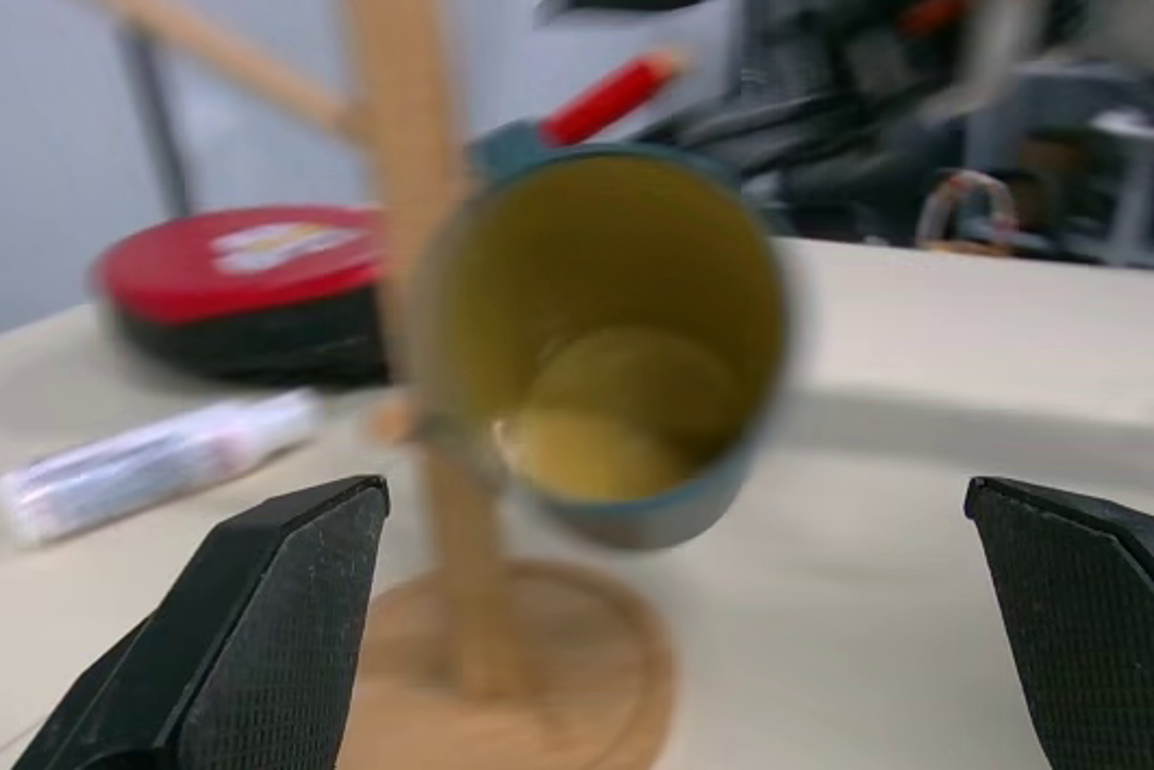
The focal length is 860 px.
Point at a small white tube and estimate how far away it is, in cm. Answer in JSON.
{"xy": [103, 481], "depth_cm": 38.5}
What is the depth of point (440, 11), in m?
0.189
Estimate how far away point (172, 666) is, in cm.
6.2
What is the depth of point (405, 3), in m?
0.183
